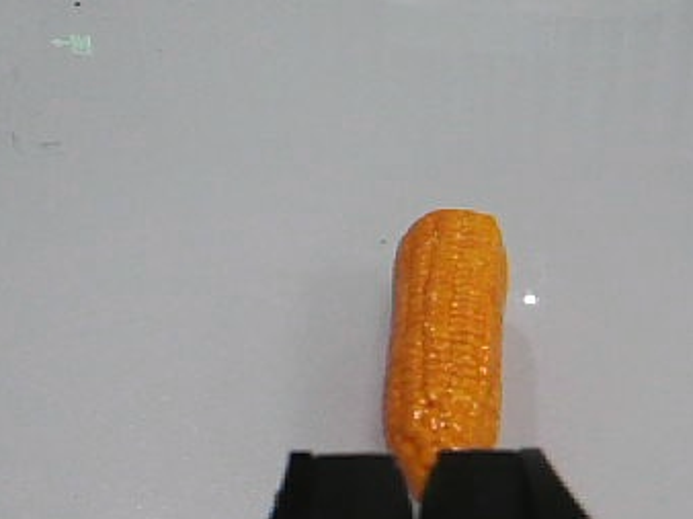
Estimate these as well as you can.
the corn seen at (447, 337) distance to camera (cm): 33
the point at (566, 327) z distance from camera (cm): 40
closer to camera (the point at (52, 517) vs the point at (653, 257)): point at (52, 517)
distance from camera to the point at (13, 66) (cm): 64
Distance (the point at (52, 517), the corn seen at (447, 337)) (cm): 14
